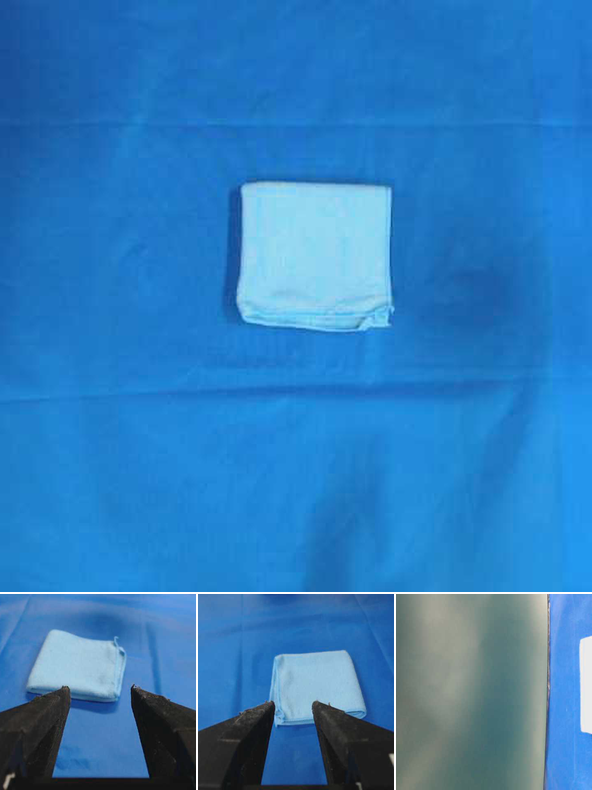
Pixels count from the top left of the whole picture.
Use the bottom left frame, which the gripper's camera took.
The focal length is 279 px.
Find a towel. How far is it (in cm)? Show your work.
Location: (77, 665)
Endpoints: (35, 661), (124, 671)
Size in the image = √((124 - 35)² + (671 - 661)²) = 90 px
Real size ≈ 15.6 cm
Depth = focal length × real size / size in the image = 279 × 15.6 / 90 = 48.4 cm
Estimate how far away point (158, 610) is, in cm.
67.5
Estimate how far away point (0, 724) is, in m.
0.09
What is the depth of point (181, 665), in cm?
53.3
